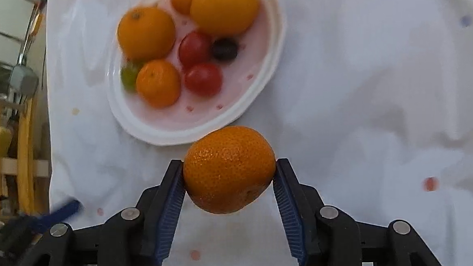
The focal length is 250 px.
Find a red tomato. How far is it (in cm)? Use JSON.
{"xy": [204, 79], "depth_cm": 21.2}
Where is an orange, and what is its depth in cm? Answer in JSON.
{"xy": [229, 166], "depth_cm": 10.5}
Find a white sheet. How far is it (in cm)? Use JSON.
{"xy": [423, 62], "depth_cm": 14.5}
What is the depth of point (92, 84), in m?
0.279
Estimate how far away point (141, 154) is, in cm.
23.8
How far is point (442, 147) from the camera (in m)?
0.131
